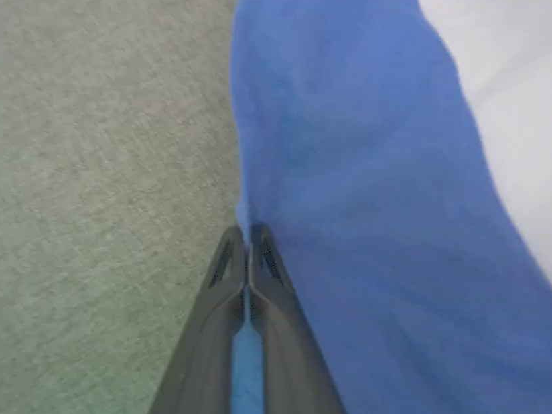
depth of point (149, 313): 3.8 inches
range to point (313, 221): 4.1 inches
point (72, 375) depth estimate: 3.6 inches
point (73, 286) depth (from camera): 3.7 inches
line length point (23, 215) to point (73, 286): 1.1 inches
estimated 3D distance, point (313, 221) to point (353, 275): 0.8 inches
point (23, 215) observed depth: 3.8 inches
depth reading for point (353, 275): 4.0 inches
